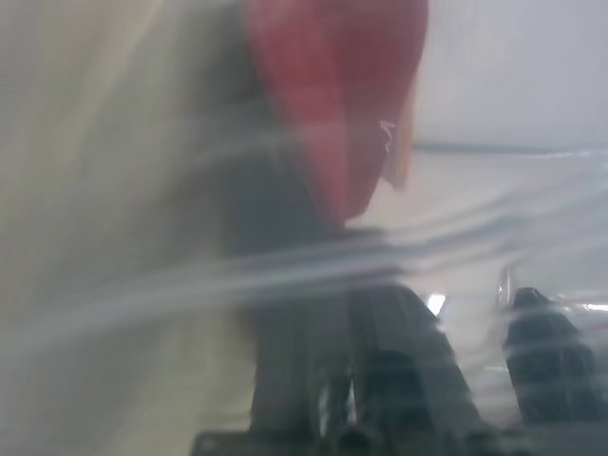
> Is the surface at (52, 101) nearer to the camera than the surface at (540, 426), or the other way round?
The surface at (540, 426)
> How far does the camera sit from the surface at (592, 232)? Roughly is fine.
Approximately 14 cm
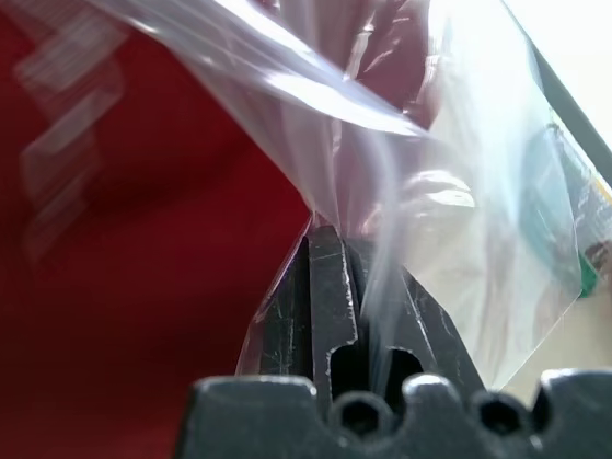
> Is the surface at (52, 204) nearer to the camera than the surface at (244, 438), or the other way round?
The surface at (244, 438)
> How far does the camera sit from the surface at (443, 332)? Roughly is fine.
Approximately 7 cm
